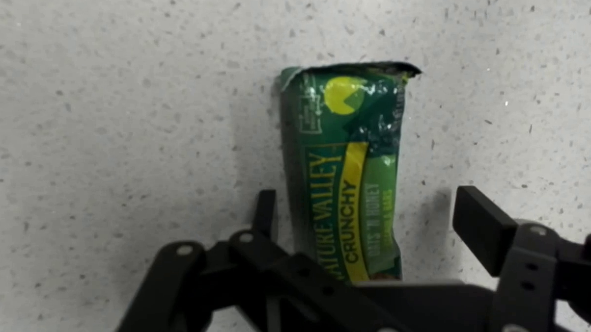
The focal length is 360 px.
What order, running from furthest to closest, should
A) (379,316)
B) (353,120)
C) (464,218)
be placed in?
(464,218)
(353,120)
(379,316)

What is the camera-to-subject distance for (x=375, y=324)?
0.07 metres

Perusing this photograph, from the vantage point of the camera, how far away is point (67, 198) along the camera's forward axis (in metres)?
0.15

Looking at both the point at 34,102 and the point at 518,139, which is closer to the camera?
the point at 34,102

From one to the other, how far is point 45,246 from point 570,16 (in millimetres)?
245

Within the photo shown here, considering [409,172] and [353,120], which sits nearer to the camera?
[353,120]

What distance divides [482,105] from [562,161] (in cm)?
5.3

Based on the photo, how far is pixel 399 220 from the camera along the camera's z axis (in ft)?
0.56

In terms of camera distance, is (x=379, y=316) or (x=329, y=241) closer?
(x=379, y=316)

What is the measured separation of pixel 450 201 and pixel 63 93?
0.17m

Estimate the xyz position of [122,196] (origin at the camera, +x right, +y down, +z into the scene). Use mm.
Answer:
(-73, 13, 153)

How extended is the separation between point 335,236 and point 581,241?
0.463 feet

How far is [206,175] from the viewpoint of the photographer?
0.506 feet

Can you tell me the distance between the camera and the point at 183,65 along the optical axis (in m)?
0.14

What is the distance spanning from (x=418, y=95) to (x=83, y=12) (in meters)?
0.13

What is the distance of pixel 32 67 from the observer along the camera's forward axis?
13.5 centimetres

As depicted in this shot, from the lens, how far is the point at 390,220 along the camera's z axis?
0.465 ft

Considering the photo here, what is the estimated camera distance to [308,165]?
0.13 meters

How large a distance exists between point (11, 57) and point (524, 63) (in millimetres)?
205

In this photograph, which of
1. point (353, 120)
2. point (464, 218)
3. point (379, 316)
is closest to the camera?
point (379, 316)

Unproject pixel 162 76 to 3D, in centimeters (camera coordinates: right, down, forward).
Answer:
(-5.2, -3.5, 14.0)

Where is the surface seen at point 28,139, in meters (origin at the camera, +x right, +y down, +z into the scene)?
(-0.105, -0.010, 0.143)

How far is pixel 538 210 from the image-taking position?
17.8cm
